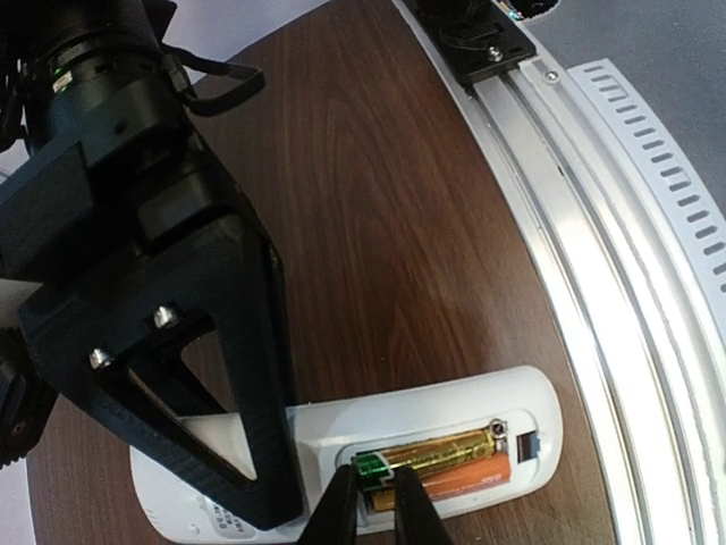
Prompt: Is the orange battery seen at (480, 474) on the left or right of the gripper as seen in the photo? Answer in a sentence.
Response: With respect to the fingers, the orange battery seen at (480, 474) is located on the right.

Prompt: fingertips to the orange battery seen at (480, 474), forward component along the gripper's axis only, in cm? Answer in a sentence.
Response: Ignoring sideways offset, the orange battery seen at (480, 474) is ahead of the fingertips along the tool axis by 0.5 centimeters.

